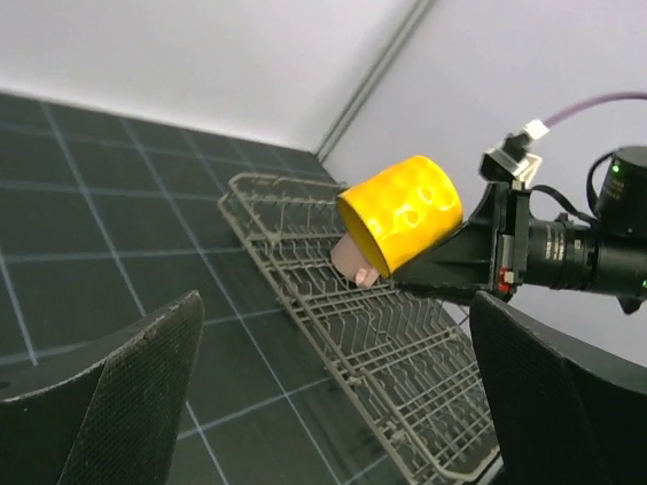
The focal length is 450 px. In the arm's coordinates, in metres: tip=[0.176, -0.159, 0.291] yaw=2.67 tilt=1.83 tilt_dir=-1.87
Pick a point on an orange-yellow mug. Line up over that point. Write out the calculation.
Orange-yellow mug: pixel (397, 213)
Going straight down, the gripper lands: below the image
Gap right in the image: about 0.082 m
Gap up in the image: about 0.210 m
Image right, in the arm's axes = (cos(yaw), sin(yaw)) = (cos(2.67), sin(2.67)) = (-0.891, 0.454)
Image up, in the arm's axes = (-sin(yaw), cos(yaw)) = (-0.454, -0.891)
Move = gap right * image right + gap up * image up = 0.082 * (-0.891, 0.454) + 0.210 * (-0.454, -0.891) = (-0.168, -0.150) m
Target = tip + move = (0.176, -0.159) + (-0.168, -0.150) = (0.008, -0.309) m
Distance to move = sqrt((-0.168)^2 + (-0.150)^2) = 0.225 m
Lined up before the move (within 0.02 m)? 0.225 >= 0.02, so no
